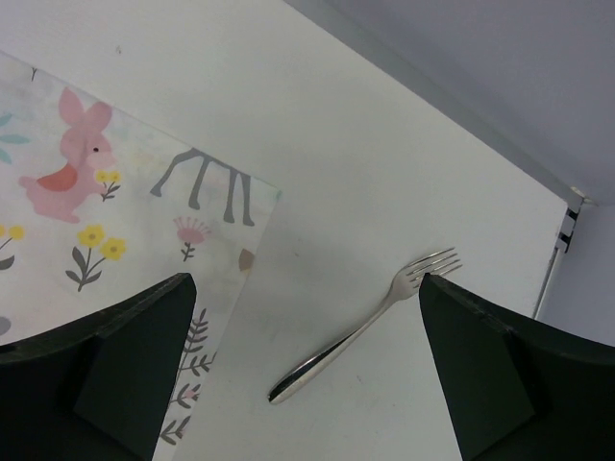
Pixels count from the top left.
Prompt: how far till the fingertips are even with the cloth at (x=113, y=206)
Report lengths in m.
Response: 0.081m.

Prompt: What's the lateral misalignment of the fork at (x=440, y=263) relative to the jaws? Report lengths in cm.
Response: Right by 12.1cm.

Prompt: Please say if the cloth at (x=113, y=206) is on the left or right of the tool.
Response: Left.

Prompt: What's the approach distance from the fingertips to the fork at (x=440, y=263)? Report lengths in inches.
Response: 4.6in.

